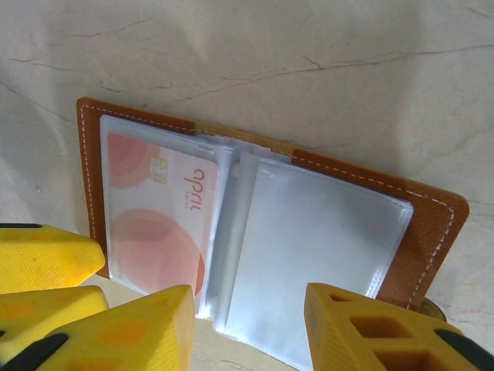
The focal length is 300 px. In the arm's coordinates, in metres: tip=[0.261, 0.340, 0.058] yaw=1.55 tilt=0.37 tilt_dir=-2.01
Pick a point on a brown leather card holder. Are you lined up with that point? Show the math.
Brown leather card holder: pixel (324, 233)
Where the gripper would land: (276, 248)
Error right in the image: about 0.019 m
Error up in the image: about 0.010 m
Image right, in the arm's axes = (cos(yaw), sin(yaw)) = (cos(1.55), sin(1.55)) = (0.021, 1.000)
Image up, in the arm's axes = (-sin(yaw), cos(yaw)) = (-1.000, 0.021)
Move = error right * image right + error up * image up = 0.019 * (0.021, 1.000) + 0.010 * (-1.000, 0.021) = (-0.010, 0.019) m
Goal = tip + move = (0.261, 0.340) + (-0.010, 0.019) = (0.251, 0.359) m
Distance to move = sqrt((-0.010)^2 + 0.019^2) = 0.021 m
Lined up (within 0.02 m)? 0.021 >= 0.02, so no
